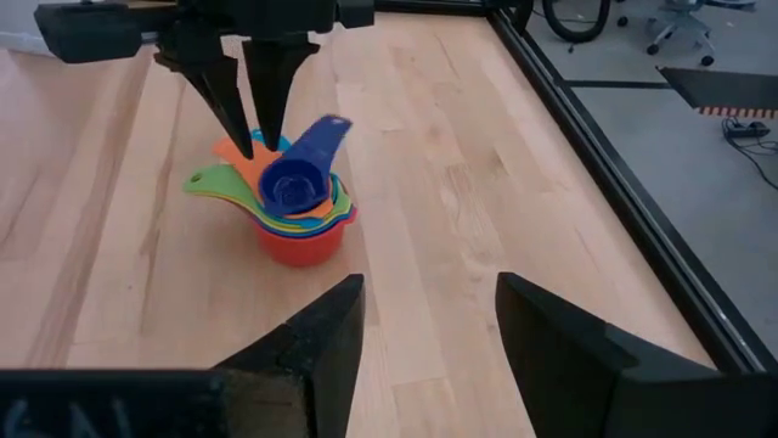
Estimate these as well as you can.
alignment move for the black frame rail seen at column 738, row 352, in mm? -> 303 millimeters to the right and 178 millimeters down to line up with the black frame rail seen at column 738, row 352.
Work out how far the gripper fingertips are from the orange cup seen at column 300, row 253. Answer in mm. -> About 239 millimeters straight-line.
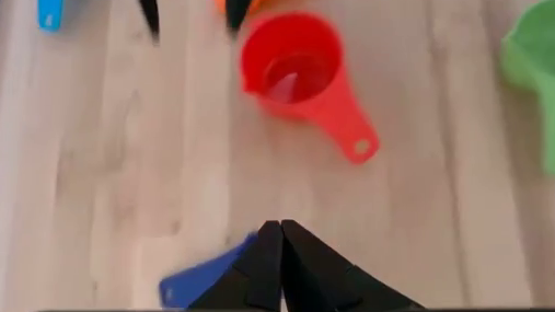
alignment move for the red cup seen at column 295, row 72, in mm? -> 29 millimeters to the right and 32 millimeters up to line up with the red cup seen at column 295, row 72.
Work out how far the gripper fingertips are from the green measuring cup seen at column 552, row 42. Answer in mm. -> About 322 millimeters straight-line.
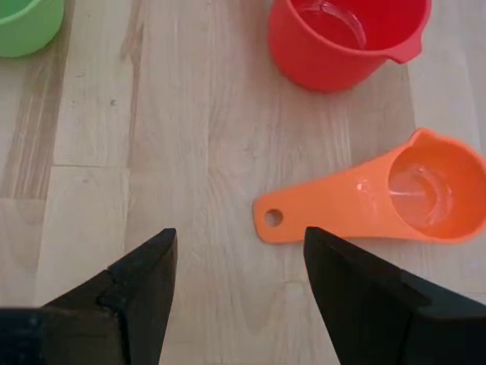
alignment move for the red cup seen at column 342, row 26, in mm? -> 82 millimeters to the right and 78 millimeters up to line up with the red cup seen at column 342, row 26.
Work out how far the gripper fingertips are from the orange cup seen at column 423, row 194. Answer in mm. -> About 152 millimeters straight-line.
